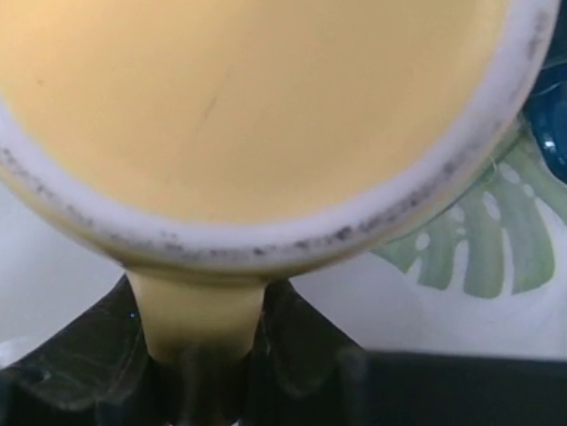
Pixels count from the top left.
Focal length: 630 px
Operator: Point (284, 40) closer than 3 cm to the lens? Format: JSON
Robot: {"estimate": false}
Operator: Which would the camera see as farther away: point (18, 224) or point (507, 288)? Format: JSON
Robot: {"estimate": "point (507, 288)"}
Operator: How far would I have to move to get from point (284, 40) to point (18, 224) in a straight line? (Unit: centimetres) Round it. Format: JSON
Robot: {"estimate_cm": 14}
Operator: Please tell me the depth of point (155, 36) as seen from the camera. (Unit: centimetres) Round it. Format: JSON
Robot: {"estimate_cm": 6}
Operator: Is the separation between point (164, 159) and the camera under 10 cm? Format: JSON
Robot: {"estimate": true}
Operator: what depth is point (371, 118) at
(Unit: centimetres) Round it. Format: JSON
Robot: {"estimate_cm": 6}
